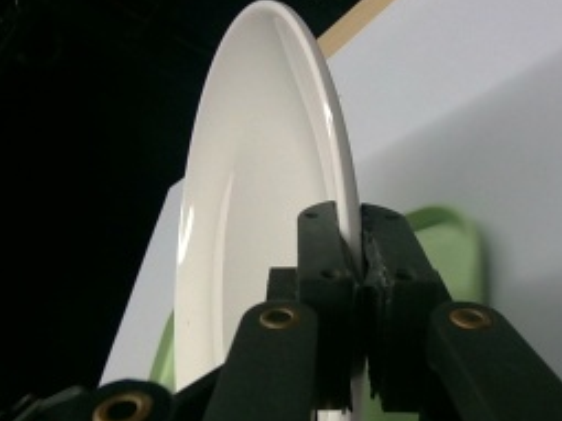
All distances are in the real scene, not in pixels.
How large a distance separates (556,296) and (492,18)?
0.193 meters

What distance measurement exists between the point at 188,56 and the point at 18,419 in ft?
4.357

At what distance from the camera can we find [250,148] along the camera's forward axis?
198 mm

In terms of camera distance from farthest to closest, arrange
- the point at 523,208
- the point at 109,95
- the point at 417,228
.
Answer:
1. the point at 109,95
2. the point at 417,228
3. the point at 523,208

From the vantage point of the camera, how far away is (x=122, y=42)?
1.381 m

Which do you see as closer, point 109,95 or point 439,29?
point 439,29

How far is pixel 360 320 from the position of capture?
0.083 meters

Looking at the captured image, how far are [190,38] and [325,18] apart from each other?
54.6 cm

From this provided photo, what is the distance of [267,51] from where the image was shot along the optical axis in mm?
174

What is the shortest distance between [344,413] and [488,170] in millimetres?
197

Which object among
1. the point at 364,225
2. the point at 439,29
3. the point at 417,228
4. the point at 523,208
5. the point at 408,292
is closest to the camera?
the point at 408,292

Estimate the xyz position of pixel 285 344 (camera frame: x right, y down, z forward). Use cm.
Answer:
(0.1, 1.8, 6.5)

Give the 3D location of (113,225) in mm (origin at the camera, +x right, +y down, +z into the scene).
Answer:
(-491, 46, 1439)

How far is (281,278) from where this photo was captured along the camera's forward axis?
8.8 cm

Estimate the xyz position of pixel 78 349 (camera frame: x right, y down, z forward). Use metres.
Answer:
(-0.574, 0.394, 1.385)

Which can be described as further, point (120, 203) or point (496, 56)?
point (120, 203)

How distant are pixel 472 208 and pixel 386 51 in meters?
0.195

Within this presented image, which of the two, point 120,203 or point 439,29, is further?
point 120,203

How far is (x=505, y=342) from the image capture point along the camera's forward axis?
0.203 ft

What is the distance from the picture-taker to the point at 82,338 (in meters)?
1.392

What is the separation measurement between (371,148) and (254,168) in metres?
0.175

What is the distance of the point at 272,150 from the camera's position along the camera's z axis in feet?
0.600

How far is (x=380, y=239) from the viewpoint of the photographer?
8.9 cm
